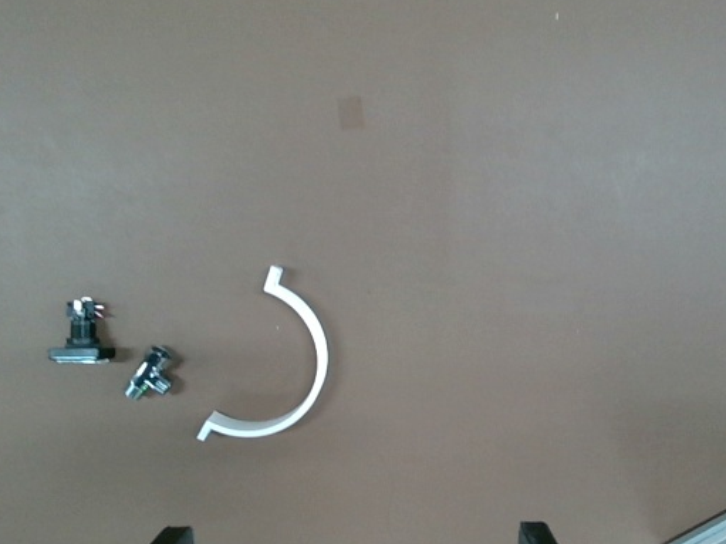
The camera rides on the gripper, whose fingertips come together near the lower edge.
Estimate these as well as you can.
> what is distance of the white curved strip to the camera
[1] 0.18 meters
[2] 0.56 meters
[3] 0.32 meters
2
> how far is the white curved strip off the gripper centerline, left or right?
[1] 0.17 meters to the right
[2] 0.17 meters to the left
2
